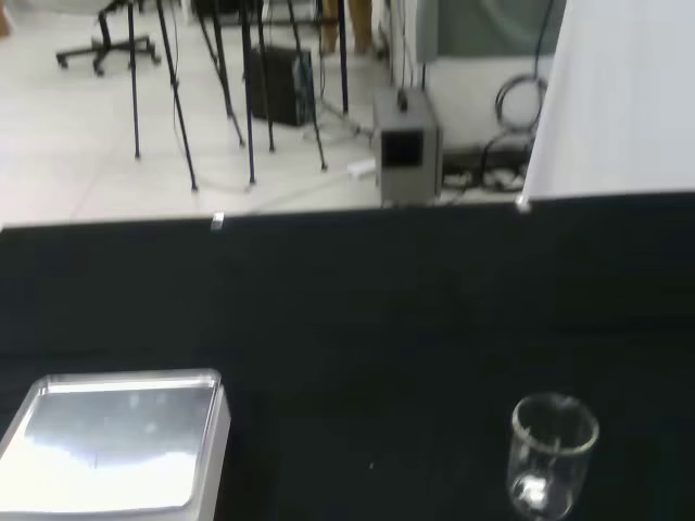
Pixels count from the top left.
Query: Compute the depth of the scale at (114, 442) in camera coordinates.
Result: 59 cm.
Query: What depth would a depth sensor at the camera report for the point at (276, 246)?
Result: 100 cm.
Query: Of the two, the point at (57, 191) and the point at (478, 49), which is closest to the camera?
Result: The point at (478, 49).
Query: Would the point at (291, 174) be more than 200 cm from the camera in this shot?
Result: Yes.
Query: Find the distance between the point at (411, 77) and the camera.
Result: 264 cm.
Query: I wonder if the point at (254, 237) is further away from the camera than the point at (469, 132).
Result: No.
